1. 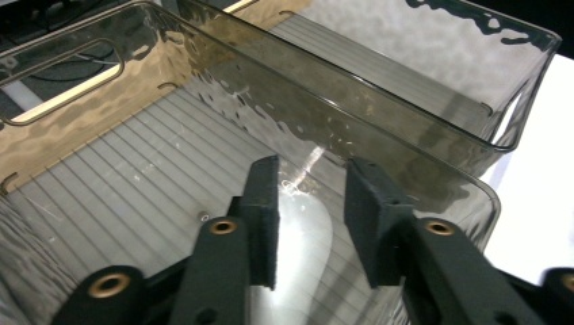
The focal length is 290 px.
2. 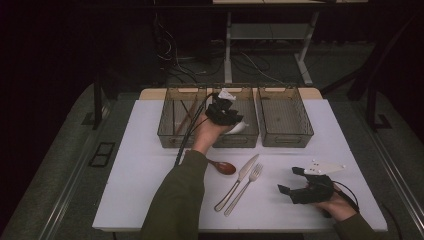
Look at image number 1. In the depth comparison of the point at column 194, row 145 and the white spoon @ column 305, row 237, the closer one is the white spoon @ column 305, row 237.
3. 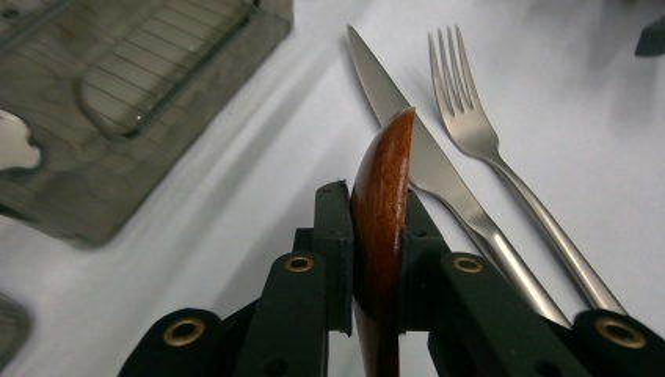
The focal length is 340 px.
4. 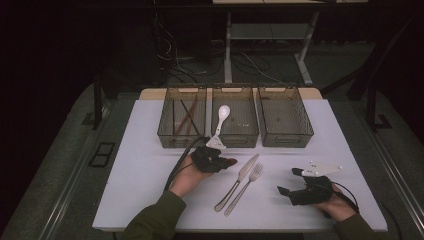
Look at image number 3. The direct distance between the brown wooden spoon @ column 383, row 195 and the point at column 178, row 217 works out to 3.8 in.
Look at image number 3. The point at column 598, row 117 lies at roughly 7.0 in from the camera.
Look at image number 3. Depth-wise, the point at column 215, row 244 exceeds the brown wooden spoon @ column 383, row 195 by 2.2 in.
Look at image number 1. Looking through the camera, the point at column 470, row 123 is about 10.3 in away.
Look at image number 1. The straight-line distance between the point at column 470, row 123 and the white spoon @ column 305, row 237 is 7.4 in.
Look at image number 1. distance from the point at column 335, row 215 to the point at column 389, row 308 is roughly 2.5 in
